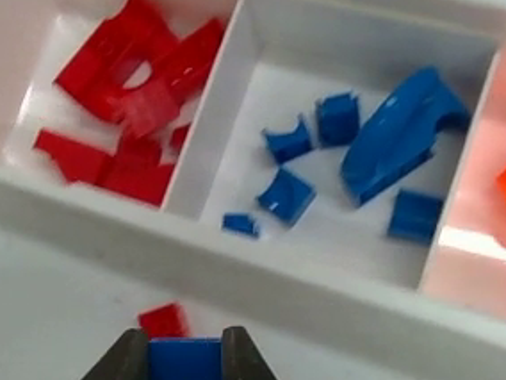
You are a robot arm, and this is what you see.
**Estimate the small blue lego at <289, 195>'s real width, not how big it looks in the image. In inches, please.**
0.6

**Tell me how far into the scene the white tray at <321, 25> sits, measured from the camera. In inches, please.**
9.6

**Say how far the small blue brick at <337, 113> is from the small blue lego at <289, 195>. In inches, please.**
1.3

